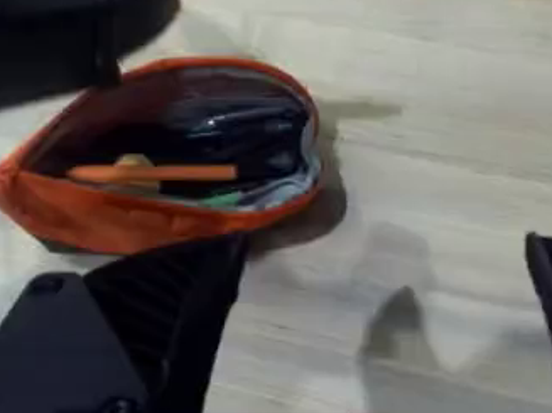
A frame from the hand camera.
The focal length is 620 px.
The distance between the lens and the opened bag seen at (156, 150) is 17.9 in.
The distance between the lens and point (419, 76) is 17.5 in.
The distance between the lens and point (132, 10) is 9.5 in.
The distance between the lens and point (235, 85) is 16.0 in.
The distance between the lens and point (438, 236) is 16.5 in.
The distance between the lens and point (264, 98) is 16.6 in.
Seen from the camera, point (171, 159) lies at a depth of 17.8 in.
